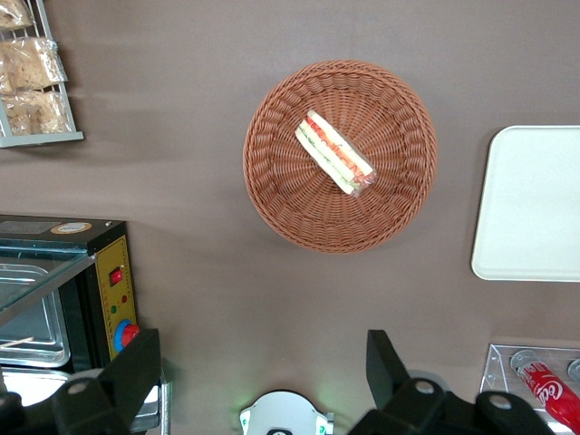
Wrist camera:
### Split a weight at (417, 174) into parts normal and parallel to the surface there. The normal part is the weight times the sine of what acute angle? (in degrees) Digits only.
28

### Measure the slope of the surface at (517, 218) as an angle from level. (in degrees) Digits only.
0

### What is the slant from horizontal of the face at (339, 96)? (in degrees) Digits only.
2

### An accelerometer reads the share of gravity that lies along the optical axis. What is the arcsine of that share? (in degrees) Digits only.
73

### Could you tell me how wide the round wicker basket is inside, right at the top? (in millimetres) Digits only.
275

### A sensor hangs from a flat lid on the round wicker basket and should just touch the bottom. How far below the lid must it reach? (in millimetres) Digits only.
47

